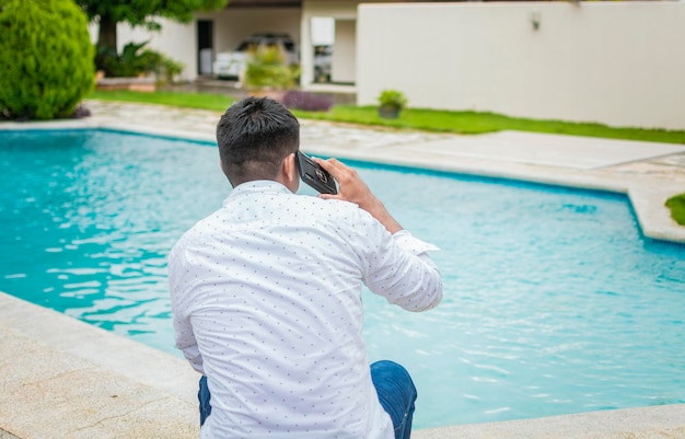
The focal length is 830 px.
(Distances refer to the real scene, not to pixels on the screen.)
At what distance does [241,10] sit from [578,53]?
1801cm

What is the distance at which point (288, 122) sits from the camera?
2105 millimetres

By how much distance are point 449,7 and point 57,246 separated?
42.8ft

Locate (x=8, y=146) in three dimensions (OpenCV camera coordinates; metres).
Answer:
(-5.45, -1.20, 13.60)

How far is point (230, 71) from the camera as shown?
28453 mm

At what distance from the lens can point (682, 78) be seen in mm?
15547

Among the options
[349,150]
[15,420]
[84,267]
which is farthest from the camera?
[349,150]

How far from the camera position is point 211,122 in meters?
15.9

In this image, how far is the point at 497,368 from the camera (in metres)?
5.07

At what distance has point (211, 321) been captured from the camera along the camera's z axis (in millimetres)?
1991

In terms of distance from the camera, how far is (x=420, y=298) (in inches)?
85.1

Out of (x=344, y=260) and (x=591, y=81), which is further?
(x=591, y=81)

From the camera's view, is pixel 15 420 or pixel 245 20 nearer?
pixel 15 420

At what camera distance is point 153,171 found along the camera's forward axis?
38.2 ft

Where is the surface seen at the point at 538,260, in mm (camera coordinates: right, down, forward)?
(1751, 361, 7434)

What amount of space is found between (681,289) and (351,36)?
74.0 feet

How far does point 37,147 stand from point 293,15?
18.9 m

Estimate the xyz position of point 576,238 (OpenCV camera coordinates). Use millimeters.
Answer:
(2292, 182, 8180)

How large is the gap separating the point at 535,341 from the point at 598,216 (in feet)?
12.9

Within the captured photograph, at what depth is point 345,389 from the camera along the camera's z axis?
1981 millimetres

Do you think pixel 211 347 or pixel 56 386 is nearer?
pixel 211 347

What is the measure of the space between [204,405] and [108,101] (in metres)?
19.2

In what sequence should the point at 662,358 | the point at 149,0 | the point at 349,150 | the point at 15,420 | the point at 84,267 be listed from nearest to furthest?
the point at 15,420 → the point at 662,358 → the point at 84,267 → the point at 349,150 → the point at 149,0
